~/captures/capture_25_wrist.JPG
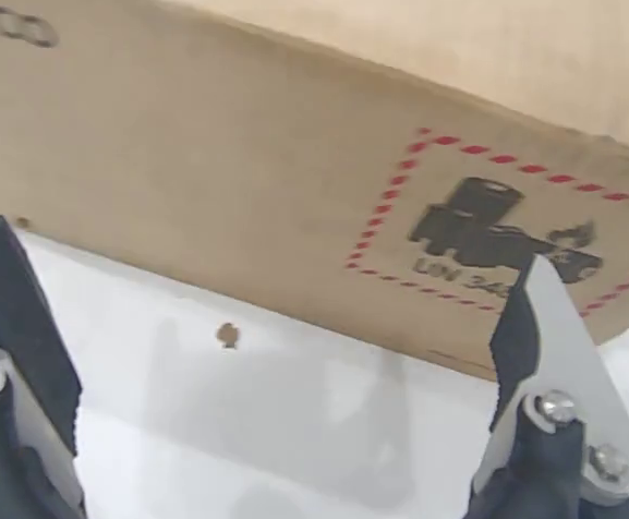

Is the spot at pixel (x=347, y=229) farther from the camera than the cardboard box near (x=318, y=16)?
Yep.
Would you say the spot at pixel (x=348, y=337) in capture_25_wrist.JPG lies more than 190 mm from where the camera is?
Yep.
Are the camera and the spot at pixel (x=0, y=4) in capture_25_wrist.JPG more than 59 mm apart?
Yep.
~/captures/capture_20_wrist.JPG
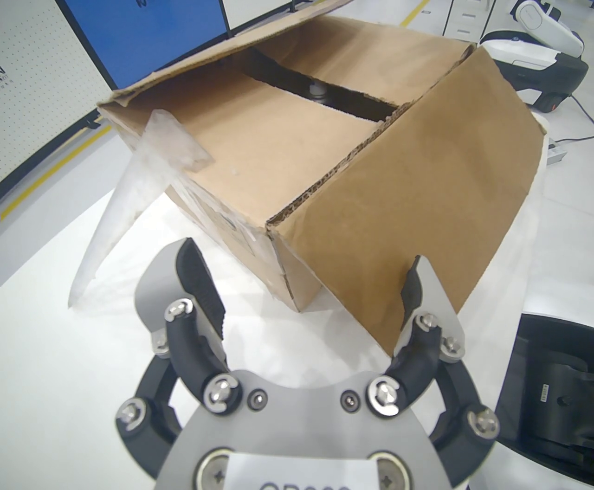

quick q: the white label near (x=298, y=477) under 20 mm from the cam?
Nope.
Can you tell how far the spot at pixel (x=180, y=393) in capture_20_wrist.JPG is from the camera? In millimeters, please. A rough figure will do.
Depth: 212 mm.
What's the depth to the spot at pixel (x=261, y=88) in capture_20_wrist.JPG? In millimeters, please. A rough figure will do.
Somewhere near 198 mm.
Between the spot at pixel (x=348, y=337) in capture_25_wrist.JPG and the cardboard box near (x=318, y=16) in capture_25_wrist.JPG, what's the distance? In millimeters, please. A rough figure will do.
I'd say 172 mm.
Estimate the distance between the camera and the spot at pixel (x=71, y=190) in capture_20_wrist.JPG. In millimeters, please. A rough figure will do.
Roughly 1328 mm from the viewpoint.
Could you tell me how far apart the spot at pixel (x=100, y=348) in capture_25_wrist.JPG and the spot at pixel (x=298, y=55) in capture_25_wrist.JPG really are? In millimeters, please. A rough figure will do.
It comes to 172 mm.
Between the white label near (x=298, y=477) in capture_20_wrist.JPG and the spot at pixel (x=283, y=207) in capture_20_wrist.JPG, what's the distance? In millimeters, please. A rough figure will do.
The distance is about 102 mm.
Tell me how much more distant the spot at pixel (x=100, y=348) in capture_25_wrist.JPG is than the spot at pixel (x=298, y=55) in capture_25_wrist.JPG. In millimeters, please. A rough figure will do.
Approximately 107 mm.
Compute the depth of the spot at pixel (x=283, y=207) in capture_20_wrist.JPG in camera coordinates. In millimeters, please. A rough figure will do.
Estimated at 118 mm.
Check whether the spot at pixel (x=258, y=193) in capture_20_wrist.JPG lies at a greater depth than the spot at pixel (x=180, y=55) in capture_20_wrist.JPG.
Nope.
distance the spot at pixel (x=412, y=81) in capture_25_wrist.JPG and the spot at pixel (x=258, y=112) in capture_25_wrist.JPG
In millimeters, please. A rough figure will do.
It comes to 46 mm.
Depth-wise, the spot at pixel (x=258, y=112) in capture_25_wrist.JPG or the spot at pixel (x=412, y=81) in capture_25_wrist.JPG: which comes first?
The spot at pixel (x=412, y=81) in capture_25_wrist.JPG is nearer the lens.
